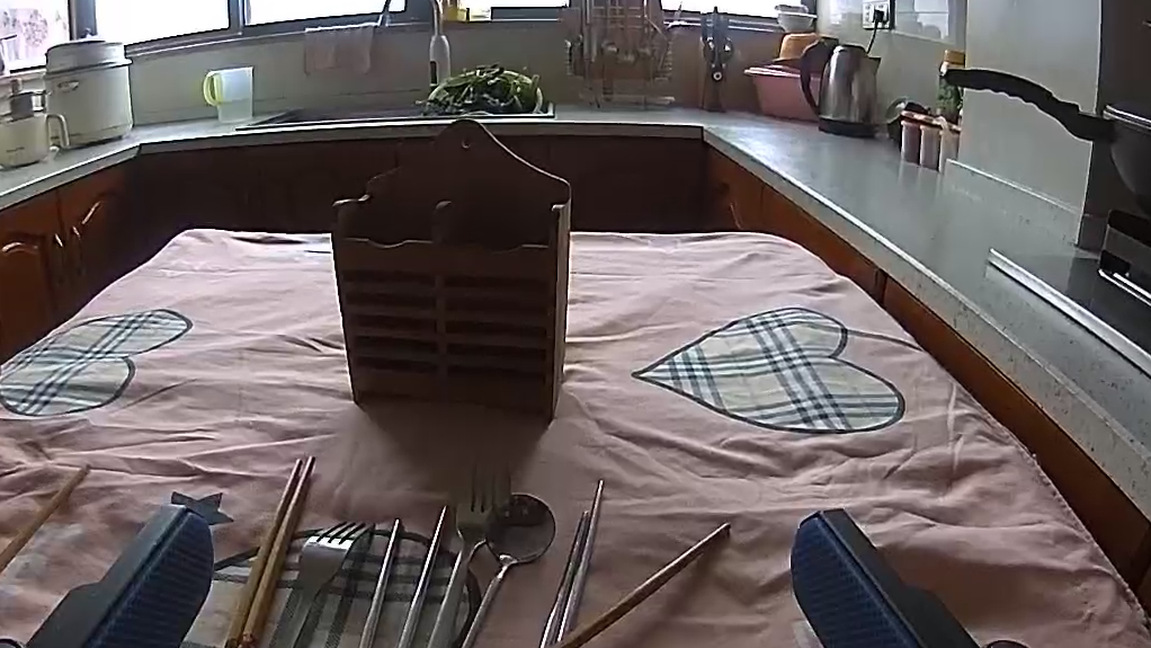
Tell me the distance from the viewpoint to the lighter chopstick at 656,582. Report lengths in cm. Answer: 29.4cm or so.
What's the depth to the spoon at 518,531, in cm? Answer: The depth is 32.4cm.
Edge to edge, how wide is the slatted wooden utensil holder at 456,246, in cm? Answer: Probably around 15.0cm.
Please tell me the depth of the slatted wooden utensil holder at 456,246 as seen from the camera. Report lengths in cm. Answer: Roughly 42.6cm from the viewpoint.
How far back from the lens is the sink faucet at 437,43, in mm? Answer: It's roughly 1897mm from the lens.
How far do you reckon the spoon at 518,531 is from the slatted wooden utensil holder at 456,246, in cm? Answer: I get 18.2cm.
